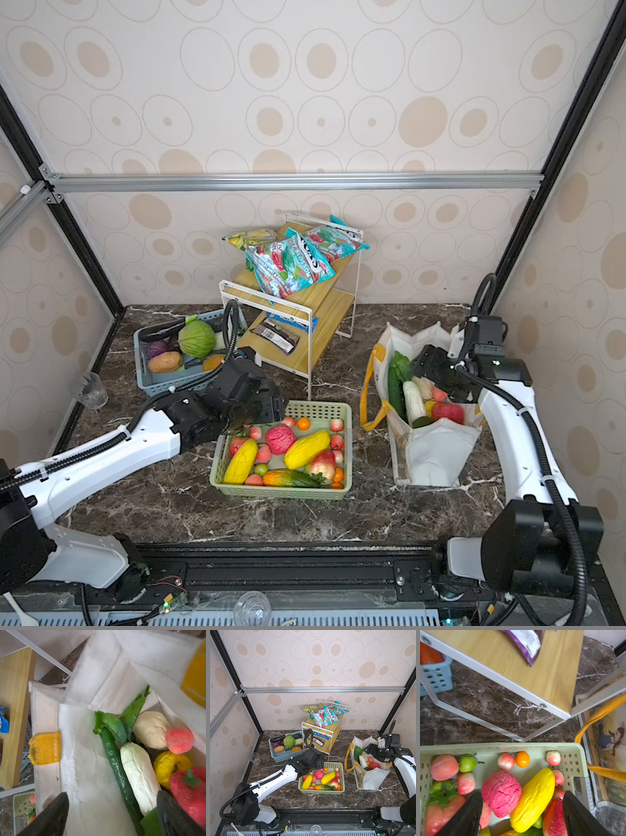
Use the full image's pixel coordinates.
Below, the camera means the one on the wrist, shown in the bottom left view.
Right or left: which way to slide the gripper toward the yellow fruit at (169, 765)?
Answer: right
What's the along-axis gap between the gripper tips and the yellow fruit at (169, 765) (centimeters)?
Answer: 8.4 cm
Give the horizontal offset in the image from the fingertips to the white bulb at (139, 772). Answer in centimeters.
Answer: right by 4.1 cm
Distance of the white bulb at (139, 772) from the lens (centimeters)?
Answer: 17.5 cm
